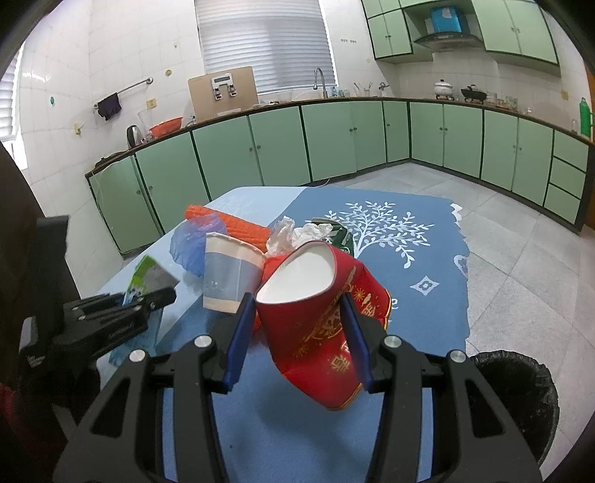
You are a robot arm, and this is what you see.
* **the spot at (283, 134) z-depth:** 1.63 m
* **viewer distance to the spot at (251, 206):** 0.49 m
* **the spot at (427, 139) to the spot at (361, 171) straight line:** 0.85 m
